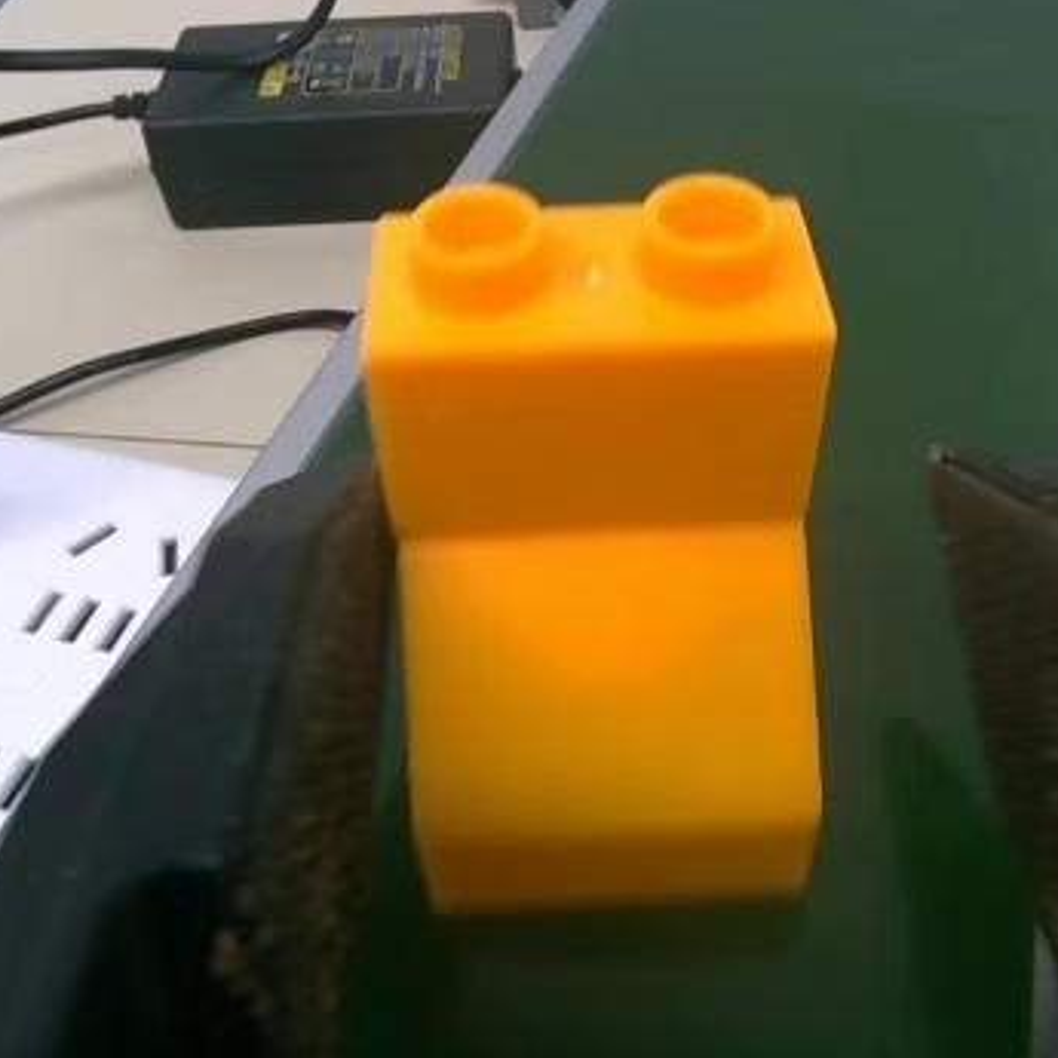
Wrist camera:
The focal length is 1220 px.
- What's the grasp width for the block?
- 3.3 centimeters.
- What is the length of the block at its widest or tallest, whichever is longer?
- 5.5 centimeters.
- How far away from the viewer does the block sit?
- 8.8 centimeters.
